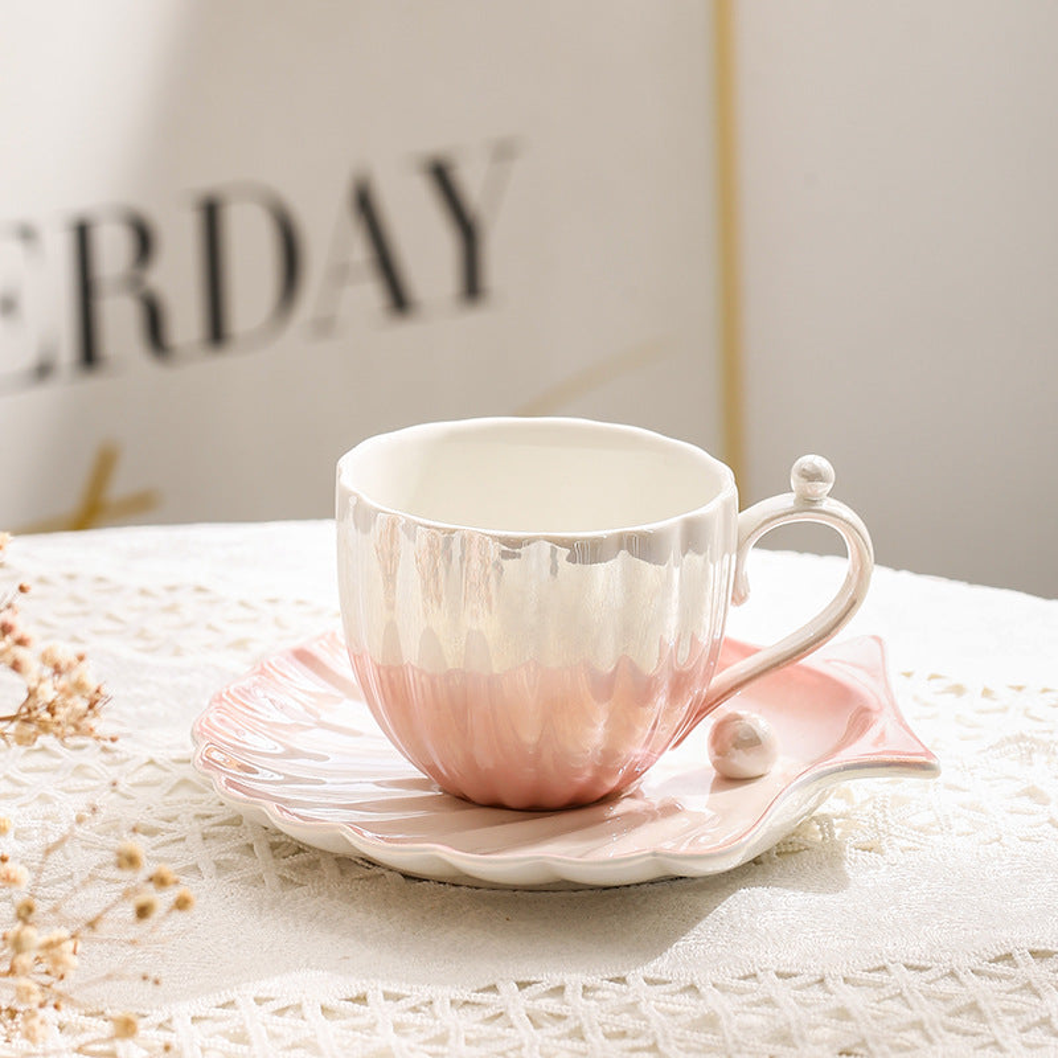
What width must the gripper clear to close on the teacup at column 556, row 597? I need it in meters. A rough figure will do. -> 0.09 m
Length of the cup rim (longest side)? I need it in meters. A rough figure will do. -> 0.09 m
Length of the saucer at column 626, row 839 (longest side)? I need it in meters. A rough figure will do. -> 0.17 m
